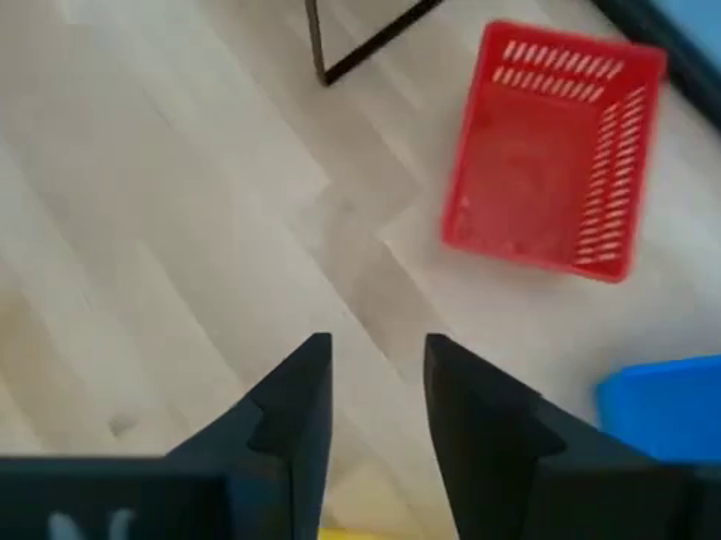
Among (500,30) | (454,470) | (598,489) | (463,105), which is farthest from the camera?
(463,105)

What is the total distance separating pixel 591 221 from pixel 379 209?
5.90 inches

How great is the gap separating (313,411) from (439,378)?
0.035 metres

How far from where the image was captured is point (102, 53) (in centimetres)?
37.6

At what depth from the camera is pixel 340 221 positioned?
0.358 meters

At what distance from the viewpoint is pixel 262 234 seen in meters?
0.356

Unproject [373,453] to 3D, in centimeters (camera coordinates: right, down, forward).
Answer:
(0.8, 12.6, 33.3)

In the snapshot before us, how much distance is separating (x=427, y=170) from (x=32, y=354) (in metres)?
0.324

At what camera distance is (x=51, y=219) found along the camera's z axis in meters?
0.355

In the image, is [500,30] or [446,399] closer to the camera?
[446,399]

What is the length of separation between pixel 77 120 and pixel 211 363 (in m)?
0.222

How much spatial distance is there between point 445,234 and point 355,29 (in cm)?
18.4

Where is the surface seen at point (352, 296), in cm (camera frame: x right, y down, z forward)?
(-0.7, 1.9, 34.9)

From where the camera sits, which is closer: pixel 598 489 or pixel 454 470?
pixel 598 489

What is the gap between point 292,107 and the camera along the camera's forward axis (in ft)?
1.219

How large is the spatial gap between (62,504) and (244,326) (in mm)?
319

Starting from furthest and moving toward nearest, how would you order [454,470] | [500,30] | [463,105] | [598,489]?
1. [463,105]
2. [500,30]
3. [454,470]
4. [598,489]

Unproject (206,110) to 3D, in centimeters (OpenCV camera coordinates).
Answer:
(-12.1, -12.6, 37.0)

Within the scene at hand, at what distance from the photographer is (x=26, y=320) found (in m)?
0.343

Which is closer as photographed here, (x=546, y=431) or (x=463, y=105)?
(x=546, y=431)

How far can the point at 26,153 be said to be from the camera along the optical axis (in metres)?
0.363

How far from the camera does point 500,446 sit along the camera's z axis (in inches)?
2.83

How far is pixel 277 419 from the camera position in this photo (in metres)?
0.063
